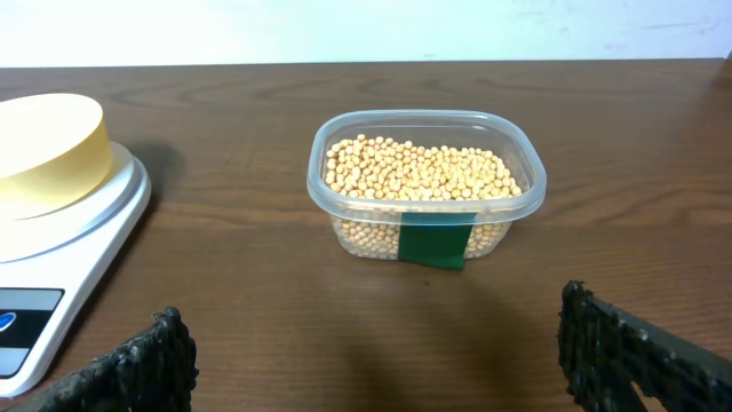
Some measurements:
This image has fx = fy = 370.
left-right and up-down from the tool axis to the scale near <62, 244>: 22 centimeters left and 6 centimeters down
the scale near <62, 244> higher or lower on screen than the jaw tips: higher
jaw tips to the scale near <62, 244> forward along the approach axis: 16 centimeters
